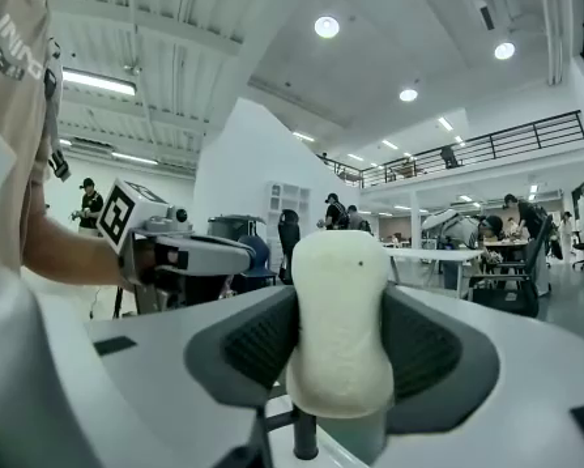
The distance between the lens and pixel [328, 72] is 4.633 m.
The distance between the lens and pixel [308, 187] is 4.592 m.
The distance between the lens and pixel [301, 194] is 4.446 m.
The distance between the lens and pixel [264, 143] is 3.868 m.
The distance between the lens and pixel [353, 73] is 4.501 m.
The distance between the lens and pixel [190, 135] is 3.585 m.
